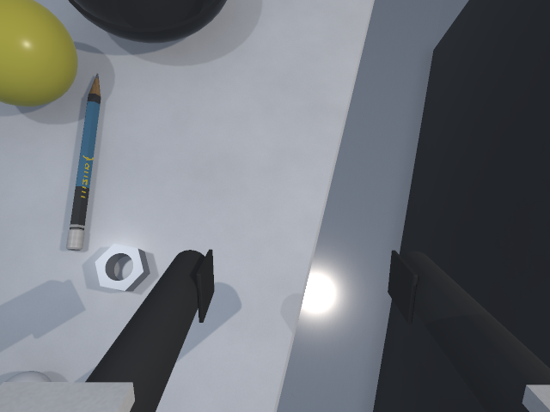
How far off is the pencil at (84, 169) from whoever took this picture in millimetres? approx. 223 mm
Determine the distance from the spot at pixel (6, 316) to the pencil at (84, 169). I need it in millimetres. approx. 99 mm
What distance separates the nut at (112, 260) from the camera in millimetres? approx. 209 mm
Range to the spot at pixel (284, 402) in millimetres? approx. 758 mm
Is it the spot at pixel (521, 288) or the spot at pixel (369, 266) that's closer to the camera? the spot at pixel (521, 288)
Which one is closer to the lens, the spot at pixel (535, 158) or the spot at pixel (6, 316), in this image? the spot at pixel (6, 316)
